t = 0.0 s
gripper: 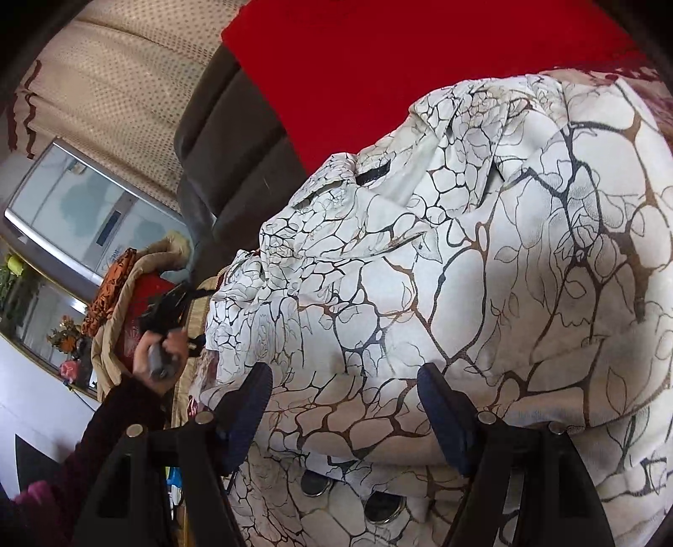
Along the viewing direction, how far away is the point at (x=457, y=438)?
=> About 6.9cm.
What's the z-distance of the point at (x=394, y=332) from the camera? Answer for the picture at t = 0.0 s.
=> About 14.4cm.
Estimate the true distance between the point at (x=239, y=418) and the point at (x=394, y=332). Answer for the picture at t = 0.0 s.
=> About 9.6cm.
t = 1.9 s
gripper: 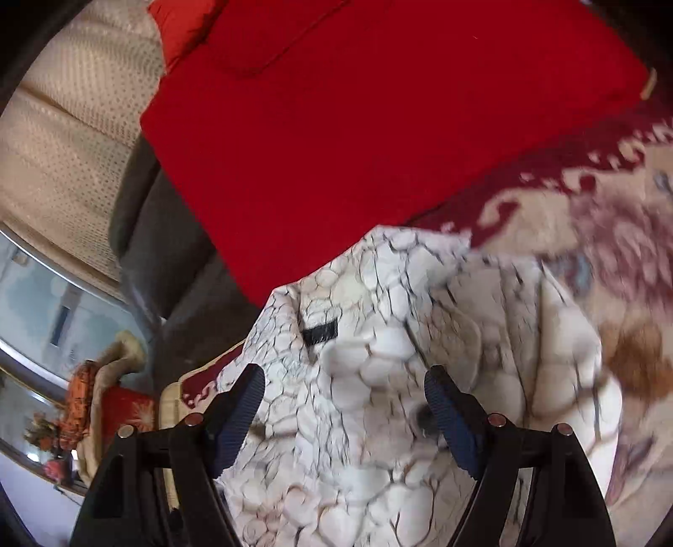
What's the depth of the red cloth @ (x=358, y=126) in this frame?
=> About 25.0cm.
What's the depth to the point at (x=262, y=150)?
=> About 29.1cm.
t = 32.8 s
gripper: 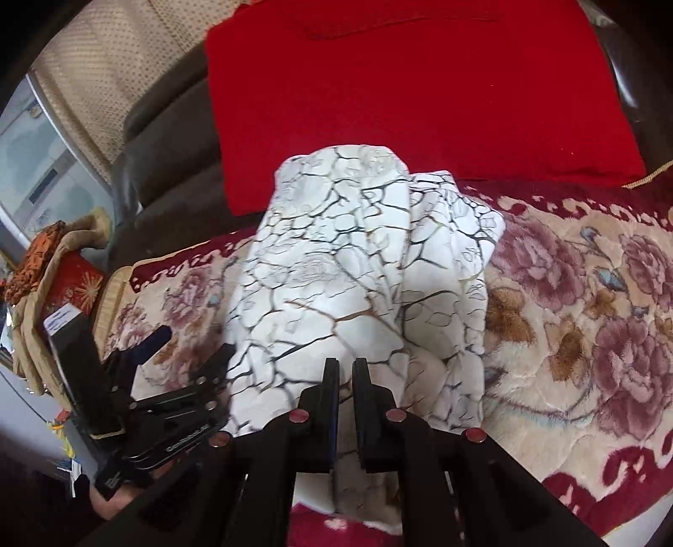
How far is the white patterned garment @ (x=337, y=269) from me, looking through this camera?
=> About 18.9cm.
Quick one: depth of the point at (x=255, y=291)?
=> About 20.7cm.
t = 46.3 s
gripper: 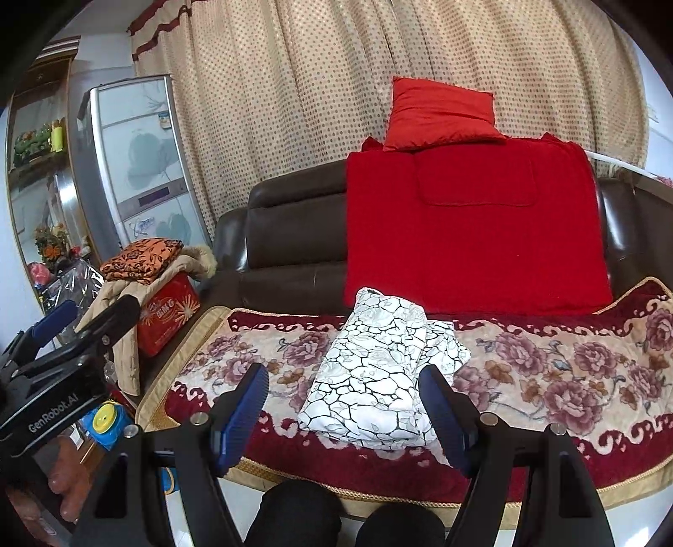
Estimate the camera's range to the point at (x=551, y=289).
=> About 57.2cm.
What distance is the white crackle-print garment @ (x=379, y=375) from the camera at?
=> About 41.4cm.
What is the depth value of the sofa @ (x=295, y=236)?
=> About 94.0cm.
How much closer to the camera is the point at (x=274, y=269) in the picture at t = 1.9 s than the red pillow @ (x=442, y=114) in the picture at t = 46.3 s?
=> 35.1cm.
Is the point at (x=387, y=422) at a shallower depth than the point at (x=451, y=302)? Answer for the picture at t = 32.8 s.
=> Yes.
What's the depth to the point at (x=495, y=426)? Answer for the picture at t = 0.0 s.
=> About 6.6cm.
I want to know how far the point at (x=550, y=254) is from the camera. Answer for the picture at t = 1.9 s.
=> About 14.9cm.
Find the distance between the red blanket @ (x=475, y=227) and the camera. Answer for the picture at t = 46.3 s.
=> About 67.3cm.
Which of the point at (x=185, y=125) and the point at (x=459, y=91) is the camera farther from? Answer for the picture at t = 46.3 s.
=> The point at (x=185, y=125).
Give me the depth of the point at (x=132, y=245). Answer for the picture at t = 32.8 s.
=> About 66.7cm.
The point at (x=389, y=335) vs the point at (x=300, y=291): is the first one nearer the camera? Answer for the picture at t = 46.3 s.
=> Yes.
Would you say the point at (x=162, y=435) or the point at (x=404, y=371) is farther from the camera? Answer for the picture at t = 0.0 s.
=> The point at (x=404, y=371).
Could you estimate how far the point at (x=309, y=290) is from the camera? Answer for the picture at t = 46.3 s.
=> About 88.7cm.
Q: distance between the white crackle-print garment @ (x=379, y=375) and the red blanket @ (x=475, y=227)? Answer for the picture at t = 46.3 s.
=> About 54.0cm.
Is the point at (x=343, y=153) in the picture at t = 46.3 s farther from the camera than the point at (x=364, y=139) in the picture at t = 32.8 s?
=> Yes.
